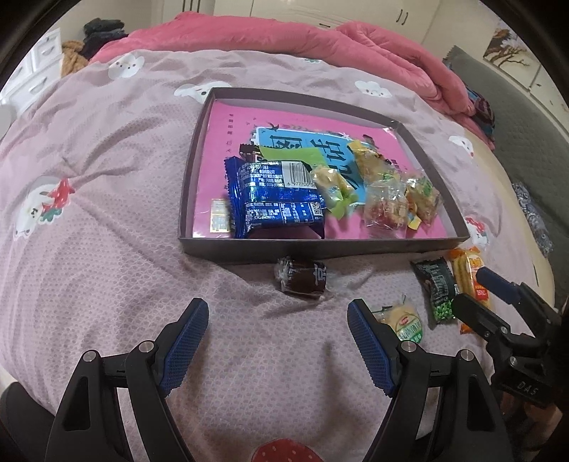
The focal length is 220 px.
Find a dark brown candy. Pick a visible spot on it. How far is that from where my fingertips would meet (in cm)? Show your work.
Where the fingertips would meet: at (279, 300), depth: about 13.1 cm
Dark brown candy: at (300, 278), depth: about 14.0 cm
Ahead = object depth - fingertip depth = 14.0 - 13.1 = 0.9 cm
Right of the fingertips: about 1.3 cm
Down from the fingertips: about -1.2 cm
Distance = sqrt(ahead^2 + right^2 + down^2) = sqrt(0.9^2 + 1.3^2 + (-1.2)^2) = 2.0 cm
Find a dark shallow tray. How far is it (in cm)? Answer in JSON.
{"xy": [320, 248], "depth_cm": 14.8}
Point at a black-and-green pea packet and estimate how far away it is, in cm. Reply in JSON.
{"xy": [435, 289], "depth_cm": 16.1}
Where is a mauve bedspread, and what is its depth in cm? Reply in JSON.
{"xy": [107, 267], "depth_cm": 12.0}
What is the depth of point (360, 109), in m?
0.273
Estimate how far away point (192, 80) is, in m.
0.262
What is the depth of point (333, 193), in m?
0.168
